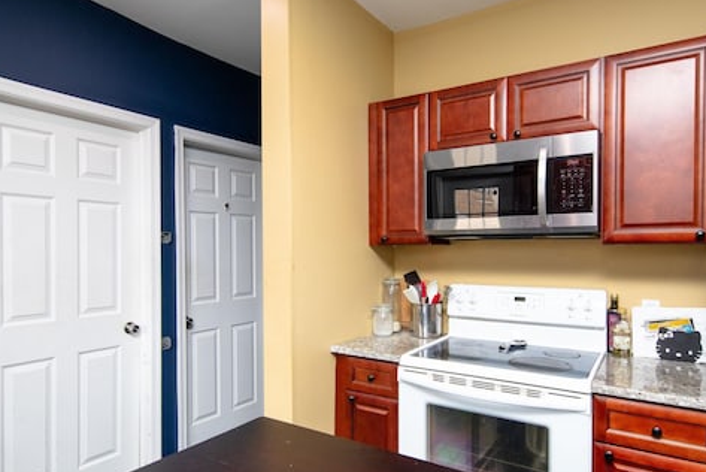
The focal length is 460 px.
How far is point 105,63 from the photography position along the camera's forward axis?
2418 mm

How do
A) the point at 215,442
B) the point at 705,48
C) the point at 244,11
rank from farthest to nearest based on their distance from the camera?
the point at 244,11, the point at 705,48, the point at 215,442

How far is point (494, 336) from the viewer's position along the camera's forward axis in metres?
2.28

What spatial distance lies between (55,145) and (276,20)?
4.07 ft

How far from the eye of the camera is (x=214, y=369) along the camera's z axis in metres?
2.95

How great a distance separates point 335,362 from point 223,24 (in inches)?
75.2

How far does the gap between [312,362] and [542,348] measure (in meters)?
1.07

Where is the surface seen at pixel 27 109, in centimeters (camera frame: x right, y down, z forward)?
(-150, -58, 220)

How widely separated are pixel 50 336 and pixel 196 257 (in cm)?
88

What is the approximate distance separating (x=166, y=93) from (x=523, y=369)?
237cm

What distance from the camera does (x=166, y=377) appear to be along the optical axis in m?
2.65

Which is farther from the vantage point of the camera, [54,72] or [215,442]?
[54,72]

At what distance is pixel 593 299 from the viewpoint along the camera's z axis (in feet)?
6.64

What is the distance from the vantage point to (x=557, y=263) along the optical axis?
2.24m

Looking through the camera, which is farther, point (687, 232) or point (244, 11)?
point (244, 11)

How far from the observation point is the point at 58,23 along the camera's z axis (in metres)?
2.24

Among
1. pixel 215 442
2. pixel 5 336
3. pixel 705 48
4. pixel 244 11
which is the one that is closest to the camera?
pixel 215 442

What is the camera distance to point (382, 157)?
2.43 m

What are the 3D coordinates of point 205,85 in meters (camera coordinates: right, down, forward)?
(-0.91, -0.93, 2.93)

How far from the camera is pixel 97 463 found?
239cm

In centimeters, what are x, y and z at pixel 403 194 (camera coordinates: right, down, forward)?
(26, -21, 236)

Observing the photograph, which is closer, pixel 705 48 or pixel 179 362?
pixel 705 48

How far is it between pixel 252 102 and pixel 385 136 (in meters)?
1.25
